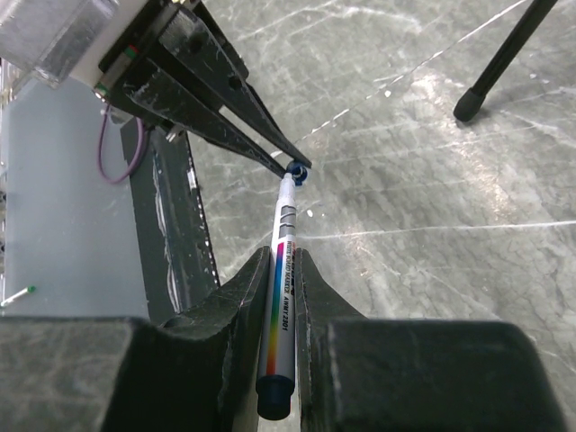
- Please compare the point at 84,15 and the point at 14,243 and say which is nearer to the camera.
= point at 84,15
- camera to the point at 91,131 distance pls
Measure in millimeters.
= 618
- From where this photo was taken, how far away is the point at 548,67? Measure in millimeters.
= 285
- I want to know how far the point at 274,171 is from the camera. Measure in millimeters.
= 241
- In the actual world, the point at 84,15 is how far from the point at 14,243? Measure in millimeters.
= 739
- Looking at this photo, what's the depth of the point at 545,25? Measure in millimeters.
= 292
